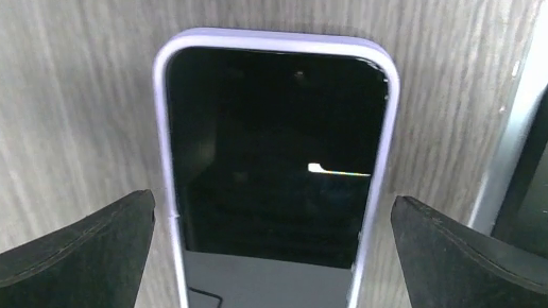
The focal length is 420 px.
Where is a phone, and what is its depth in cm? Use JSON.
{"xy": [275, 122], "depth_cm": 13.5}
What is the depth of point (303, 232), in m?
0.158
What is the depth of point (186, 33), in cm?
12.7
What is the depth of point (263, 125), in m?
0.136
